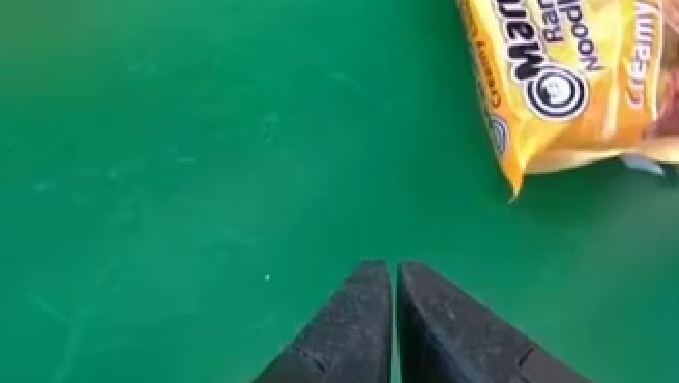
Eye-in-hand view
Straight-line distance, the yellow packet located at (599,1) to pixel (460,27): 6 cm.
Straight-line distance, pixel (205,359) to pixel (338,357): 13 cm.
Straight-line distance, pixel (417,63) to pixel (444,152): 4 cm.
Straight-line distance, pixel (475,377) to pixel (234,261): 14 cm.
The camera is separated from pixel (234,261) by 20 cm.
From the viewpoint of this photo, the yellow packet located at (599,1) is 25 cm away.
